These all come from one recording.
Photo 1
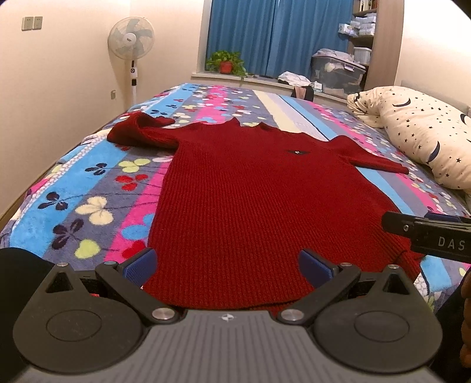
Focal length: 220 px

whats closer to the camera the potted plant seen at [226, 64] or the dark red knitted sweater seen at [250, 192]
dark red knitted sweater
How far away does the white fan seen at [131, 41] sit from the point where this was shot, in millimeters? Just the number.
1435
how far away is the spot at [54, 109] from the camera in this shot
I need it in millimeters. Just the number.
1039
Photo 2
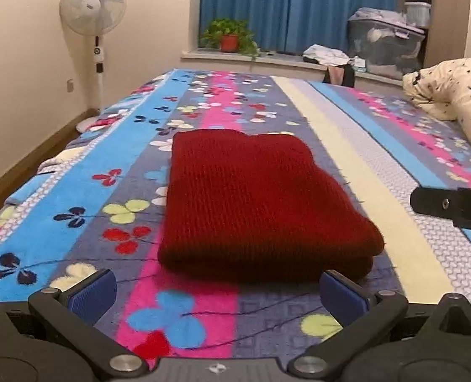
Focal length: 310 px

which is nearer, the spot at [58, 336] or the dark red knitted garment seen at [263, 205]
spot at [58, 336]
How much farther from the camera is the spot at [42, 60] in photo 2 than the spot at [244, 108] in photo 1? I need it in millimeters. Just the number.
513
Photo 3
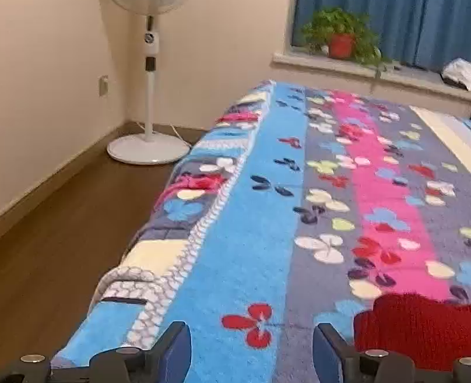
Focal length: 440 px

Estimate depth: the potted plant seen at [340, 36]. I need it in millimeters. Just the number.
2147
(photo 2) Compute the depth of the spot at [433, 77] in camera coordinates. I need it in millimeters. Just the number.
1379
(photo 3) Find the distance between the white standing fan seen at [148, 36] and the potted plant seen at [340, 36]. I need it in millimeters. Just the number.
987
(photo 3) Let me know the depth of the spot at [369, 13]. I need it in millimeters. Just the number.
2449
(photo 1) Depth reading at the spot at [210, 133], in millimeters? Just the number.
583
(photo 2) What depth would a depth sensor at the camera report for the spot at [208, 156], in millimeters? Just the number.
453
